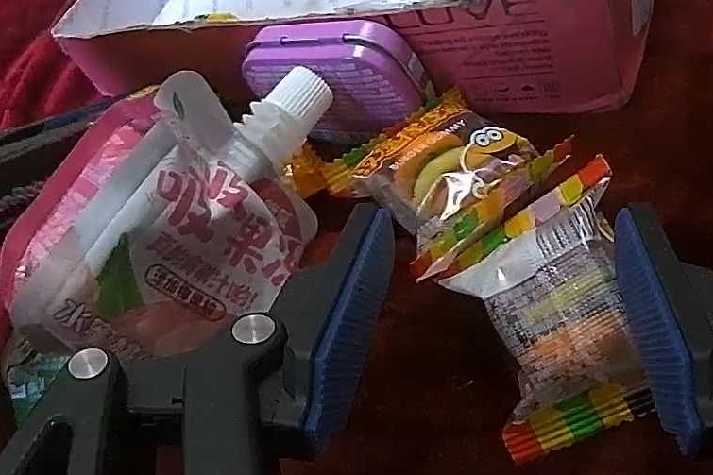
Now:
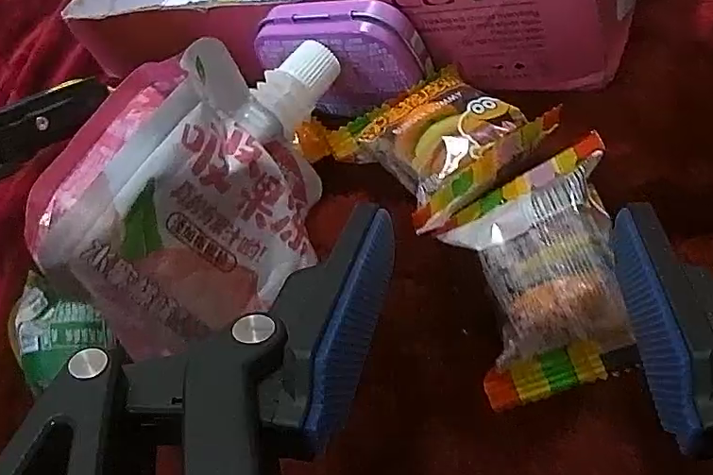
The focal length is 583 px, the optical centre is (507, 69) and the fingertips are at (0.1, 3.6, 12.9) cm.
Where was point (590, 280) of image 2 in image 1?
[608, 323]
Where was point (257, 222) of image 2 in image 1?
[246, 267]
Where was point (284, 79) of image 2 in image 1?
[271, 112]
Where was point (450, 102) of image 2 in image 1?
[453, 131]
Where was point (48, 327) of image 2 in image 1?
[36, 373]
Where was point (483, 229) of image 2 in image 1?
[487, 273]
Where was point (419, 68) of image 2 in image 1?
[419, 93]
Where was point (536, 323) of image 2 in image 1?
[553, 373]
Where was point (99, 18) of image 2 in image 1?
[88, 37]
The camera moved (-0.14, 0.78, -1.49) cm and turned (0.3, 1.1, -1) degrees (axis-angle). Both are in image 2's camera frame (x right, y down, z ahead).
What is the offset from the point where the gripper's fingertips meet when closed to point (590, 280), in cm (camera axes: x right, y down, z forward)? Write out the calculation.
Same point in image 1: (608, 323)
Lens distortion: too large to triangulate
Depth by eye ≈ 12.6 cm
Right of the camera ≈ 1.9 cm
Down from the camera ≈ 4.8 cm
From the fingertips = (right, down, depth) − fingertips = (1.9, 4.8, 12.6) − (0.1, 3.6, 12.9) = (1.8, 1.2, -0.3) cm
Would the fingertips close on that exact spot? maybe
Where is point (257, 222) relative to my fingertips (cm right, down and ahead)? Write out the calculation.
Same point in image 1: (246, 267)
Lens distortion: too large to triangulate
Depth by eye ≈ 14.3 cm
Right of the camera ≈ -6.8 cm
Down from the camera ≈ 4.1 cm
From the fingertips = (right, down, depth) − fingertips = (-6.8, 4.1, 14.3) − (0.1, 3.6, 12.9) = (-6.9, 0.5, 1.4) cm
Would the fingertips close on that exact spot? no
